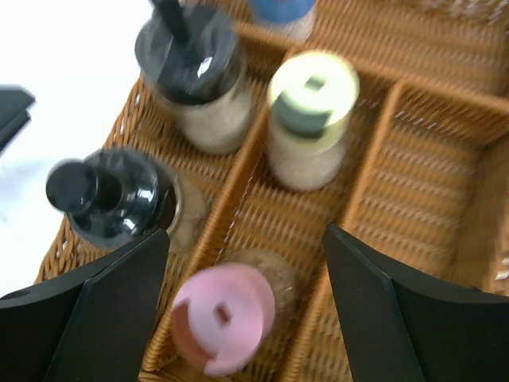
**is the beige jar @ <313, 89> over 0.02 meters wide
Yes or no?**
Yes

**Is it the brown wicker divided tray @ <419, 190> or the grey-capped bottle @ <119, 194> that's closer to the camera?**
grey-capped bottle

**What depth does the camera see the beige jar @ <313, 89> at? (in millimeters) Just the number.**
169

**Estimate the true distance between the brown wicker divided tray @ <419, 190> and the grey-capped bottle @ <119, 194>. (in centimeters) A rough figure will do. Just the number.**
22

